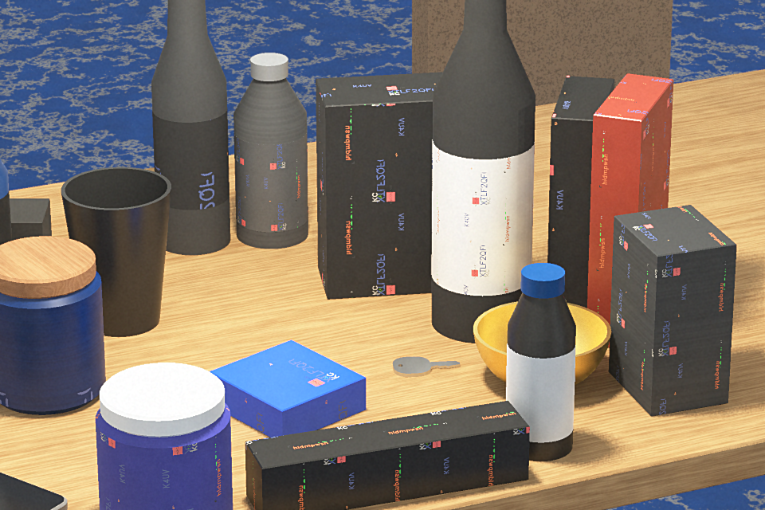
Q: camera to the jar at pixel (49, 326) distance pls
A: It's roughly 2.02 meters from the lens.
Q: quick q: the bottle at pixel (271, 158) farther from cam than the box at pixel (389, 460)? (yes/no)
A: yes
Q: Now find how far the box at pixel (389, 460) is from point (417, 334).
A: That's roughly 0.26 meters.
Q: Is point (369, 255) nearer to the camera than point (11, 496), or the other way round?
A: Point (11, 496) is nearer.
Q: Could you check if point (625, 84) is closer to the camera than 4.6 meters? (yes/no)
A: yes
